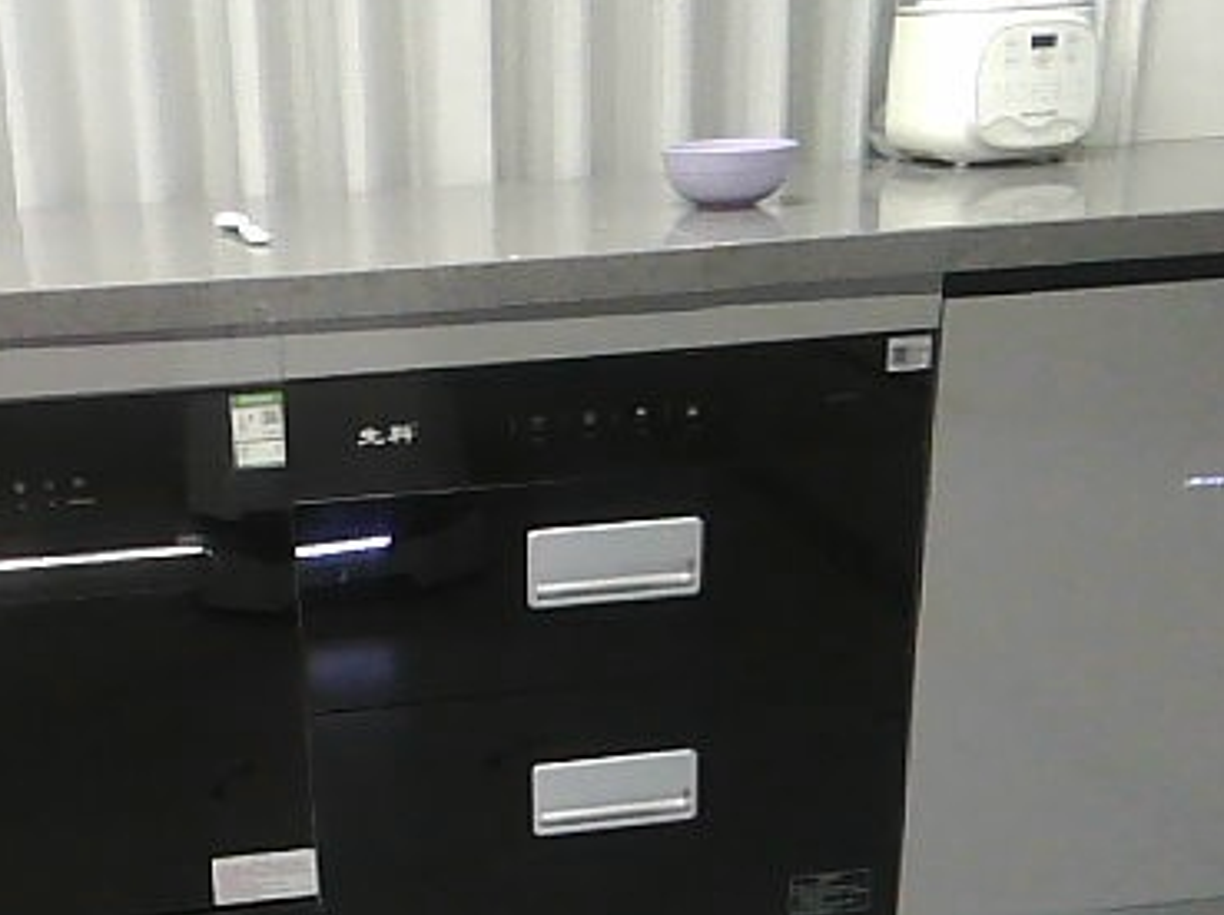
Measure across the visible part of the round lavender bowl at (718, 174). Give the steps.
True size ≈ 11.2 cm
Edges: (672, 177), (792, 170)
Size in pixels = √((792 - 672)² + (177 - 170)²) = 120 px
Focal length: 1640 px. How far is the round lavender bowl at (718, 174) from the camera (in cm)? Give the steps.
Distance from the camera = focal length · true size / size in pixels = 1640 · 11.2 / 120 = 153.1 cm
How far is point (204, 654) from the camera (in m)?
1.464
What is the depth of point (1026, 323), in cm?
146.0
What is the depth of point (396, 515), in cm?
144.6
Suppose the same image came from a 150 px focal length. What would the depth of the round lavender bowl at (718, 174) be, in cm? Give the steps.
Distance from the camera = focal length · true size / size in pixels = 150 · 11.2 / 120 = 14.0 cm
